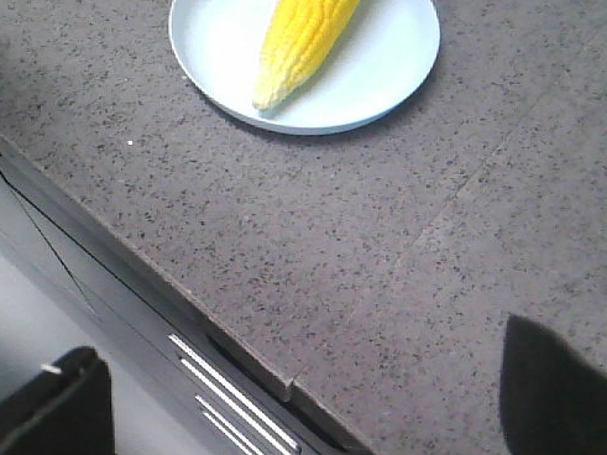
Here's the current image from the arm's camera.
Of pixel (144, 31) and pixel (601, 433), the one farther from the camera is pixel (144, 31).
Relative to the camera, pixel (433, 250) sits at a depth of 36.2 cm.
Measured point to point, pixel (119, 55) and pixel (433, 250) are 25.2 cm apart.
The vector from pixel (220, 88) to pixel (144, 31) has a length of 8.0 cm.
